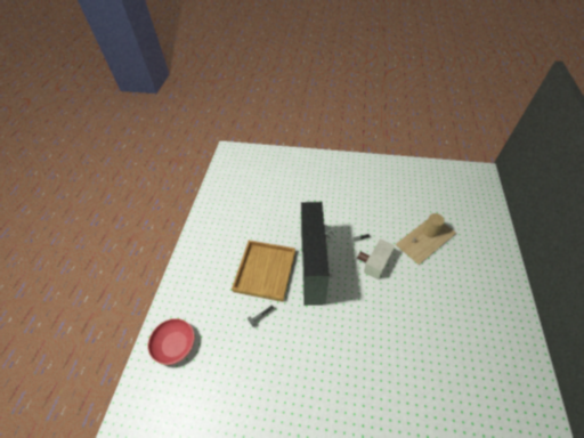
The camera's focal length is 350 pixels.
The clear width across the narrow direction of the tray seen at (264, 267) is 13 cm.
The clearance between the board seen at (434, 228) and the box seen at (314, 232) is 22 cm.
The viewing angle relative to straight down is 37 degrees.
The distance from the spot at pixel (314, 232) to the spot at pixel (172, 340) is 46 cm.
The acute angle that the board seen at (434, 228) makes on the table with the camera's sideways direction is 38 degrees.
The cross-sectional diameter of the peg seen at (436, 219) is 4 cm.
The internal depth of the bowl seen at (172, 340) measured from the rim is 3 cm.
